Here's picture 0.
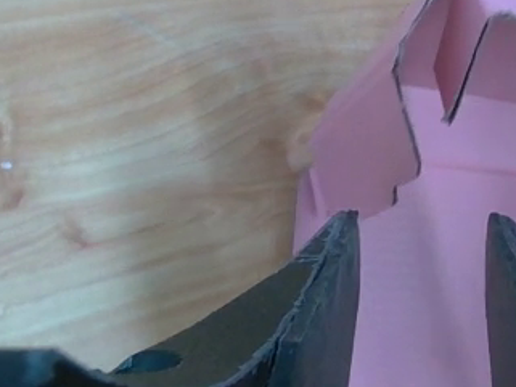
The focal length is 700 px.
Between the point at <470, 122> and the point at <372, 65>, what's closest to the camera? the point at <372, 65>
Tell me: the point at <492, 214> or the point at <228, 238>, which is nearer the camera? the point at <492, 214>
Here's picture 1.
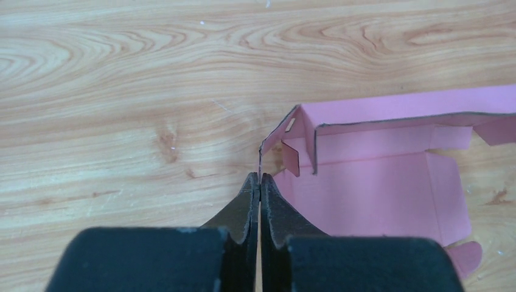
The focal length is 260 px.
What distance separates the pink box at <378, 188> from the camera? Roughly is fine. 213 mm
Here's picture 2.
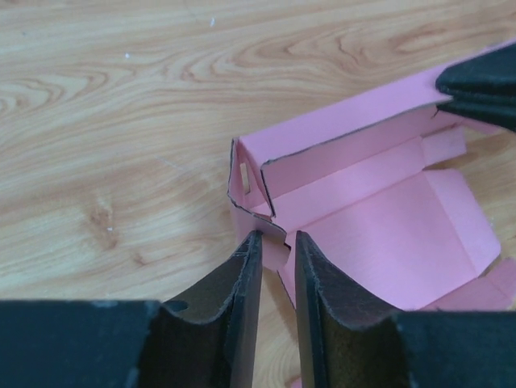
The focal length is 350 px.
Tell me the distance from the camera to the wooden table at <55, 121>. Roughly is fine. 231 mm
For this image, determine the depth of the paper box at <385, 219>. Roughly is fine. 219 mm
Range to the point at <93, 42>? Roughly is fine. 246 mm
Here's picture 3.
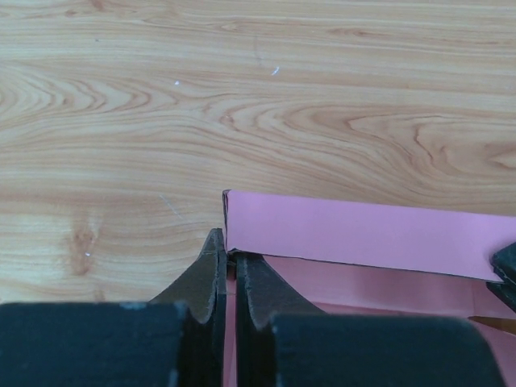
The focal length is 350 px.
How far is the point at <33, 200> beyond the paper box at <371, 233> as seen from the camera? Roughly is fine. 88 mm
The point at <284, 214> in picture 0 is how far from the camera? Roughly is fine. 217 mm
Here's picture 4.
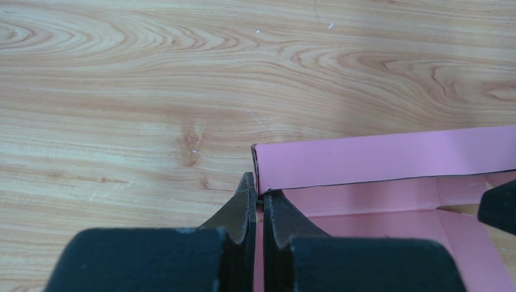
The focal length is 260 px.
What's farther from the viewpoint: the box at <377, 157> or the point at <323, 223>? the point at <323, 223>
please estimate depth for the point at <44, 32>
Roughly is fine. 235 mm
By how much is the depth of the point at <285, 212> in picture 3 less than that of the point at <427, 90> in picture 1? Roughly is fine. 126 mm
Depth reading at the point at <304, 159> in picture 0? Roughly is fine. 219 mm
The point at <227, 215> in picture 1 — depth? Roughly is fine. 88 mm
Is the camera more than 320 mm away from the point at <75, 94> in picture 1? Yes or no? no
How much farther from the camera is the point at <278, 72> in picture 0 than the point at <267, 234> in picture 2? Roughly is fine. 72 mm
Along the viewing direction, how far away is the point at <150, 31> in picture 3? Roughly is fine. 236 mm
